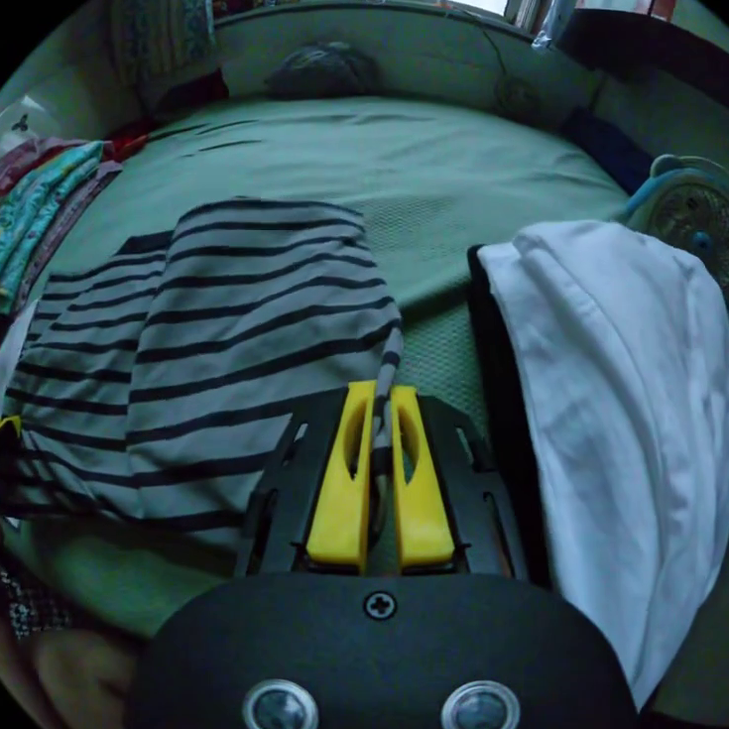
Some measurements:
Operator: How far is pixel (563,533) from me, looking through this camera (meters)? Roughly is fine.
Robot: 0.08 meters.
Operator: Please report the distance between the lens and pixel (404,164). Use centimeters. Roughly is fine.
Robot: 41 centimeters.
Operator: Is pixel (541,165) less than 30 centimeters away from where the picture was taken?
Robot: No.
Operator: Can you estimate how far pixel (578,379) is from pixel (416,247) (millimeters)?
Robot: 243 millimeters.
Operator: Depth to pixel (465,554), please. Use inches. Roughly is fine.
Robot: 2 inches.
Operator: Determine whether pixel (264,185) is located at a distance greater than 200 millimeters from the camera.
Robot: Yes.
